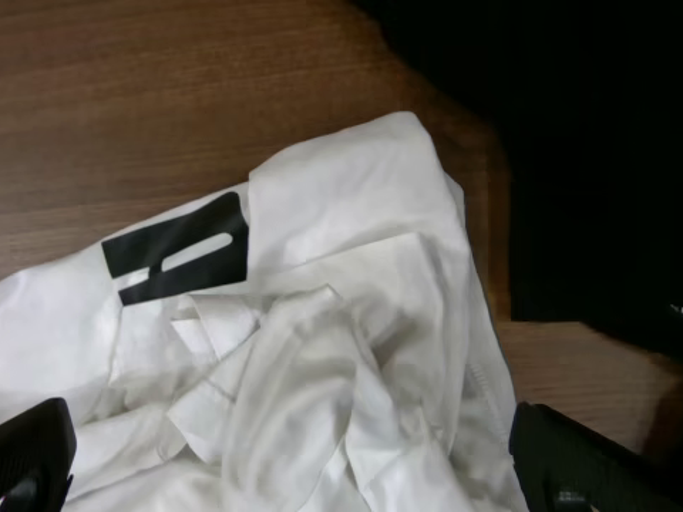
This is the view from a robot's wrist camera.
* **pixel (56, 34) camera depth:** 278 mm.
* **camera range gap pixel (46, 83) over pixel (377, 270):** 52 mm.
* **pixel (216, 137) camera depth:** 266 mm.
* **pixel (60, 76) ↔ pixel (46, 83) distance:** 10 mm.
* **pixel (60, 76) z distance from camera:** 274 mm.
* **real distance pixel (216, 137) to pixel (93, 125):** 79 mm.
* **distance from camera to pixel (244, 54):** 273 mm.
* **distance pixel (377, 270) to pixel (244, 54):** 158 mm.
